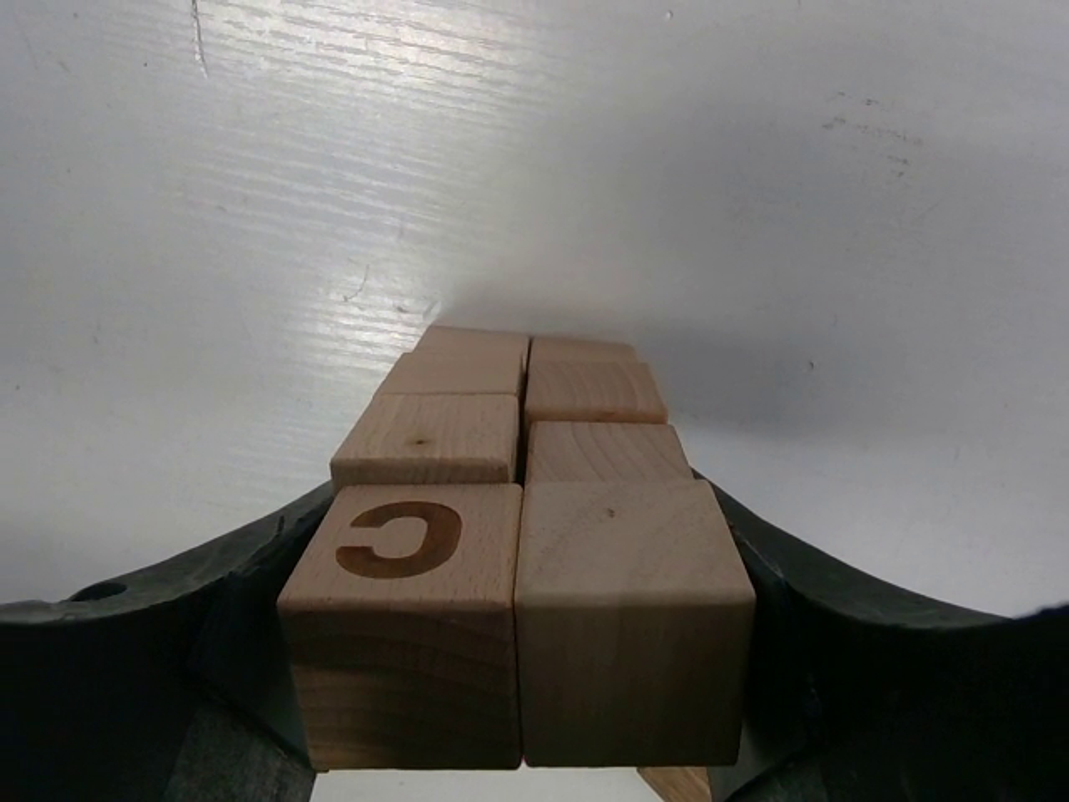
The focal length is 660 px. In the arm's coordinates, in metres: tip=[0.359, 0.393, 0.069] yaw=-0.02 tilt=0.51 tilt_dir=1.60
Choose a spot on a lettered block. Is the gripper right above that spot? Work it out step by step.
Lettered block: pixel (410, 438)
Spot straight below the gripper: (524, 478)
Offset right in the picture ≈ -0.017 m
Offset up in the picture ≈ 0.024 m
Picture right, in the arm's axes = (cos(yaw), sin(yaw)) = (cos(-0.02), sin(-0.02)) = (1.000, -0.020)
Picture up, in the arm's axes = (-sin(yaw), cos(yaw)) = (0.020, 1.000)
Move = offset right * picture right + offset up * picture up = -0.017 * (1.000, -0.020) + 0.024 * (0.020, 1.000) = (-0.017, 0.024) m
Target = tip + move = (0.359, 0.393) + (-0.017, 0.024) = (0.342, 0.417) m
Distance to move = sqrt((-0.017)^2 + 0.024^2) = 0.029 m
Lined up (within 0.02 m)? 0.029 >= 0.02, so no
